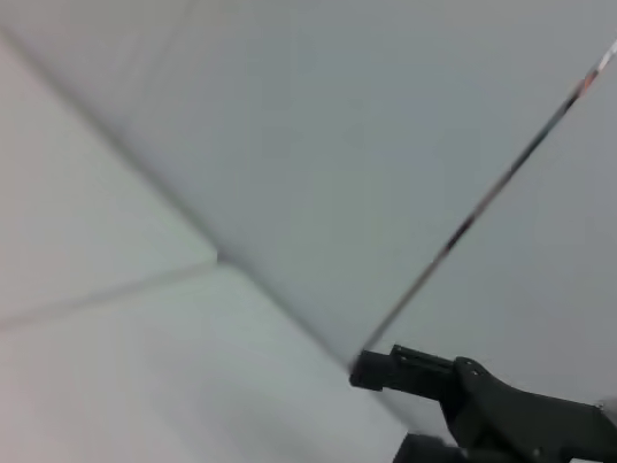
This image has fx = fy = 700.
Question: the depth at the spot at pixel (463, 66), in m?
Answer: 0.639 m

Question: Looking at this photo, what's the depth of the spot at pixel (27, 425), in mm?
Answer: 414 mm

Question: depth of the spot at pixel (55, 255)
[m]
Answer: 0.561 m

